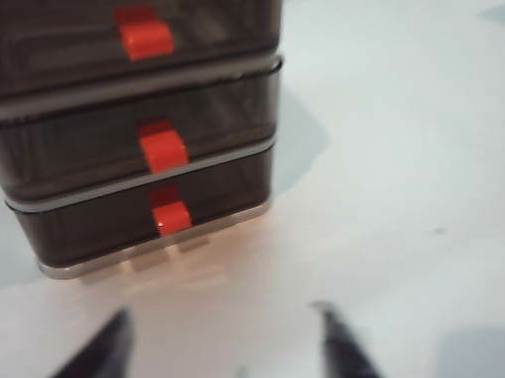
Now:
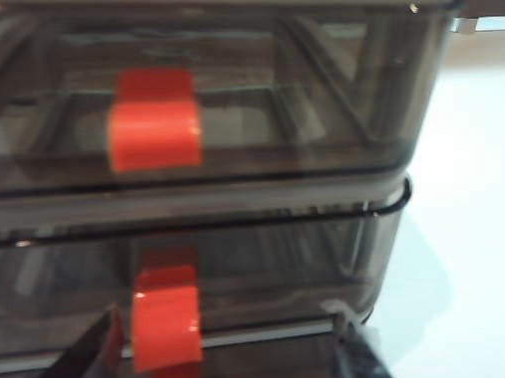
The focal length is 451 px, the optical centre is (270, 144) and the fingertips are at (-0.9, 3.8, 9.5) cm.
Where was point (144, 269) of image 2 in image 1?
[141, 128]
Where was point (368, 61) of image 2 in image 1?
out of view
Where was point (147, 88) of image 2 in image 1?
[134, 16]
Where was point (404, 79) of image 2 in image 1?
out of view
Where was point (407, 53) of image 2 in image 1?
out of view
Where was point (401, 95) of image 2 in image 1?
[268, 6]
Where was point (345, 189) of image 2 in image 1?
[245, 65]
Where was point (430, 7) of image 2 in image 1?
out of view
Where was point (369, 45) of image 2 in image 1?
out of view
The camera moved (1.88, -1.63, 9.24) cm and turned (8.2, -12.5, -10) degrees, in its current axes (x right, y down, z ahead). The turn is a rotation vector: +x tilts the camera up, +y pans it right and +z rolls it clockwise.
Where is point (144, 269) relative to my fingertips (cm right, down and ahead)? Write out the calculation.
In image 1: (141, 128)
Lens distortion: small
With the camera's turn undone = (141, 128) rotated by (-8.2, 12.5, 10) degrees = (241, 179)
Parallax in x = 241 − 144 = 97 px
Pixels from centre = 241 − 270 = -29 px
Depth = (focal length × move right − pixels from centre × move ahead) / parallax = (451 × 1.88 − (-29) × 9.24) / 97 = (847.88 − (-267.96)) / 97 = 1115.84 / 97 = 11.5 cm
Right of the camera = (x − centre x) × depth / focal length = (144 − 270) × 11.5 / 451 = -3.2 cm
Down from the camera = (y − centre y) × depth / focal length = (269 − 144) × 11.5 / 451 = 3.2 cm
From the fingertips = (right, down, depth) − fingertips = (-3.2, 3.2, 11.5) − (-0.9, 3.8, 9.5) = (-2.3, -0.6, 2.0) cm
Would the fingertips close on that exact spot? no
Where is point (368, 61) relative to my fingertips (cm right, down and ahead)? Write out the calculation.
In image 1: out of view, so can't triangulate
Estimated depth ≈ 10.4 cm
Right of the camera = (x − centre x) × depth / focal length = (368 − 270) × 10.4 / 451 = 2.3 cm
Down from the camera = (y − centre y) × depth / focal length = (61 − 144) × 10.4 / 451 = -1.9 cm
From the fingertips = (right, down, depth) − fingertips = (2.3, -1.9, 10.4) − (-0.9, 3.8, 9.5) = (3.2, -5.7, 0.9) cm
Would the fingertips close on that exact spot? no
